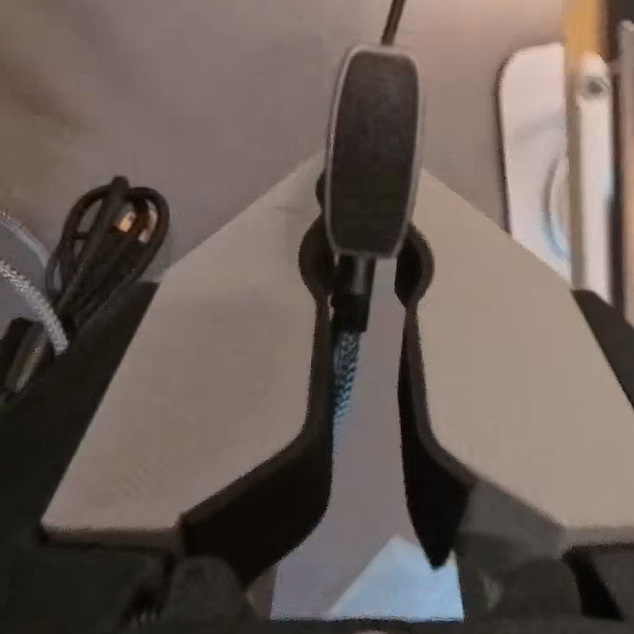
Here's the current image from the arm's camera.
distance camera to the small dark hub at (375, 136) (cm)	7
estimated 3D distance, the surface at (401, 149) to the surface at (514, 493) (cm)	4
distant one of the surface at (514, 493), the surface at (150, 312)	surface at (150, 312)
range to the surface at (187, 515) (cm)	7
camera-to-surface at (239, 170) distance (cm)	29
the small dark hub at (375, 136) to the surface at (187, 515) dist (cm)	4
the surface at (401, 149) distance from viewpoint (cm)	7
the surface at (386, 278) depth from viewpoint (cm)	37
